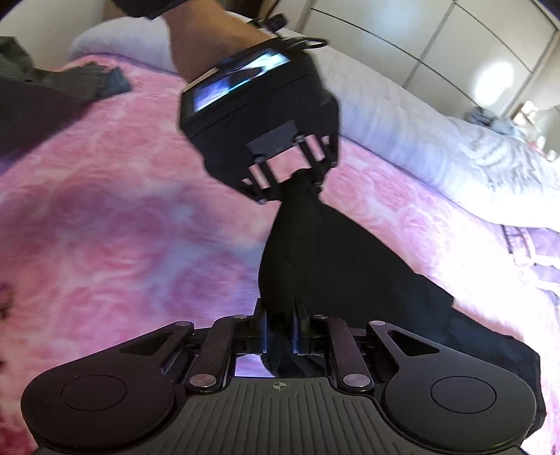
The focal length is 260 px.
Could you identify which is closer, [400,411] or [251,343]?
[400,411]

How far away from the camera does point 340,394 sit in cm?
5.2

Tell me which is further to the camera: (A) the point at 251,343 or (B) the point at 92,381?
(A) the point at 251,343

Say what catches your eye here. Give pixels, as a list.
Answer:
- black garment [335, 266]
- pink bedspread [122, 217]

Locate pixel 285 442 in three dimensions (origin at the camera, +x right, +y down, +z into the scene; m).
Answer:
(0.000, 0.037, 0.038)

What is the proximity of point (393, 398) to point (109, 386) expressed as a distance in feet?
0.22

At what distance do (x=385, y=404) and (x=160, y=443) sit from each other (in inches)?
1.88

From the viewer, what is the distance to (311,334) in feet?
0.30

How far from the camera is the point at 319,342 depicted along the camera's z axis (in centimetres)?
8.9

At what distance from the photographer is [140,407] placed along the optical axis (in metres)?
0.04

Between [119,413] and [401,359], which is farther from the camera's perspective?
[401,359]

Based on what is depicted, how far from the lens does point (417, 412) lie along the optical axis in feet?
0.14

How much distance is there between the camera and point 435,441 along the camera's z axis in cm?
3.3

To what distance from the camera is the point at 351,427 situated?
0.04 meters

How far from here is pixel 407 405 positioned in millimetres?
45

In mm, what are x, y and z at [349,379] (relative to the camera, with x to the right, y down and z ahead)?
(16, 33, 56)
